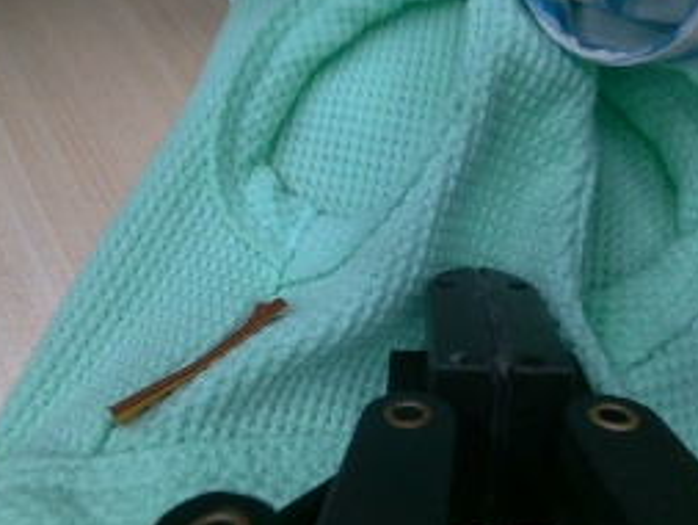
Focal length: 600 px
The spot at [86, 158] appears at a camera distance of 14.4 centimeters.
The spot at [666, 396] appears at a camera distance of 8.4 centimeters.
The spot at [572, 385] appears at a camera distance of 6.6 centimeters.
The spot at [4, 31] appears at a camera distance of 16.5 centimeters.
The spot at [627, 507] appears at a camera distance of 5.0 centimeters.
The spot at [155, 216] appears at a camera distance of 10.9 centimeters.
